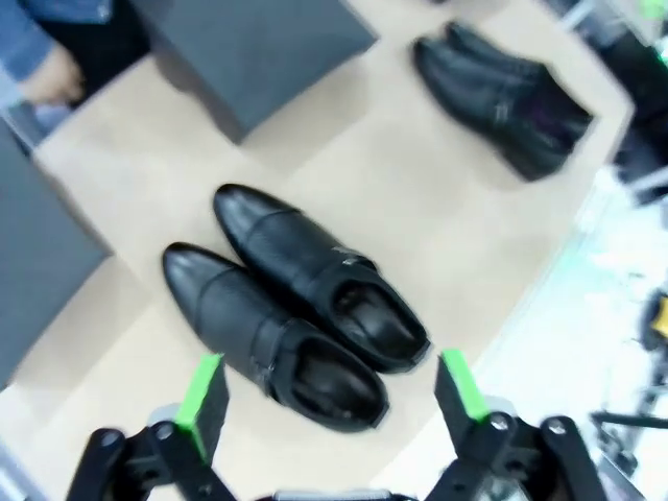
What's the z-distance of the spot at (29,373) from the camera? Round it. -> 33cm
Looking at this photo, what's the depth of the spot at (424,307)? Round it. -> 43cm
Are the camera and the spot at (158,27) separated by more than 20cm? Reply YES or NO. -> YES
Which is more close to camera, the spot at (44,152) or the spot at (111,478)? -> the spot at (111,478)
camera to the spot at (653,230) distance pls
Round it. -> 54cm
